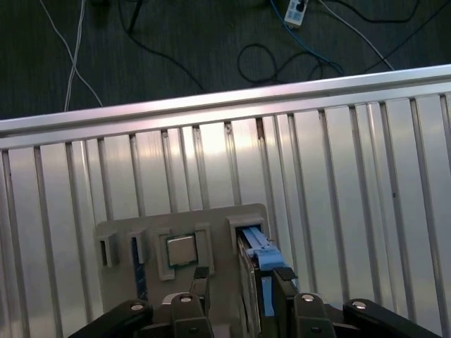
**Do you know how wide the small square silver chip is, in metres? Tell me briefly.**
The small square silver chip: about 0.033 metres.

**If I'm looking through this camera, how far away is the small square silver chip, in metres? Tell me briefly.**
Around 0.327 metres.

